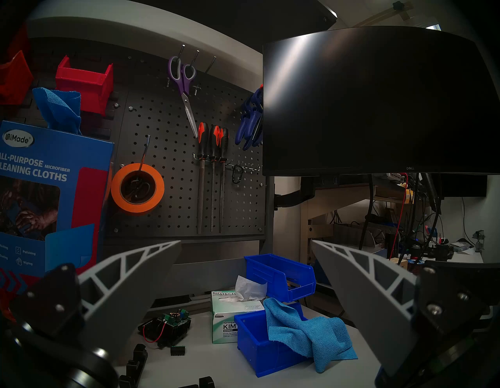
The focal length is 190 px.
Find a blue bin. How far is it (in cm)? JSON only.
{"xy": [268, 357], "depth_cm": 29.3}
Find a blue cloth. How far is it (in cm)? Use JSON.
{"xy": [321, 338], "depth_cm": 30.4}
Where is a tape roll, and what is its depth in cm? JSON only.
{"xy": [150, 174], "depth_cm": 42.8}
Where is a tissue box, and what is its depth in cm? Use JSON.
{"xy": [224, 329], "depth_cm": 38.6}
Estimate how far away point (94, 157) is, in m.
0.23
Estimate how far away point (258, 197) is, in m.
0.65
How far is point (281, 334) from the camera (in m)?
0.31
